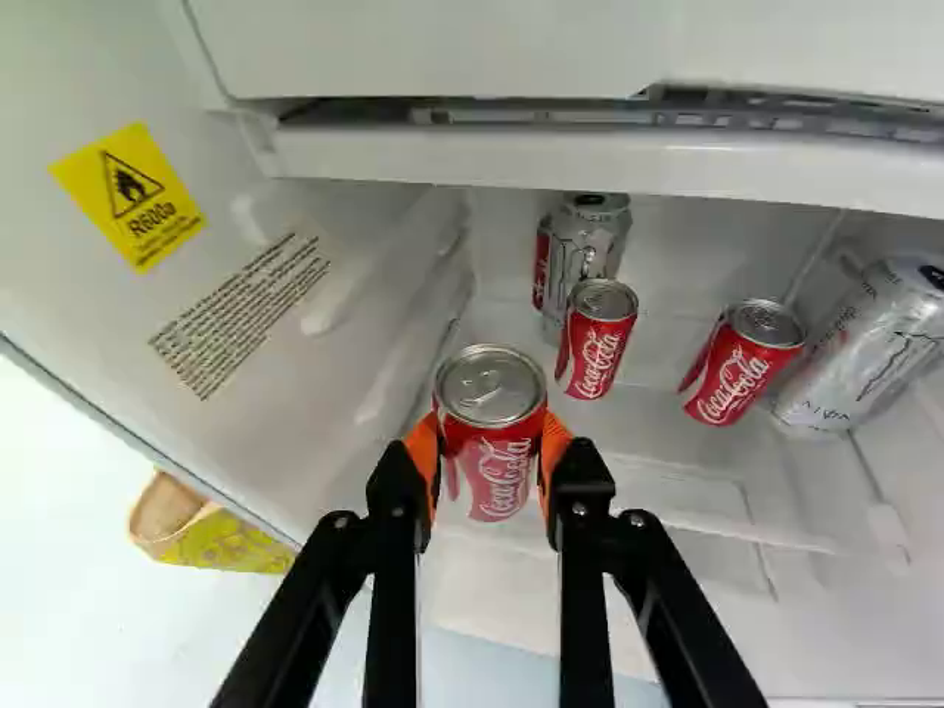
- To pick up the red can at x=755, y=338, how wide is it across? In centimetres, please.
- about 5.3 centimetres
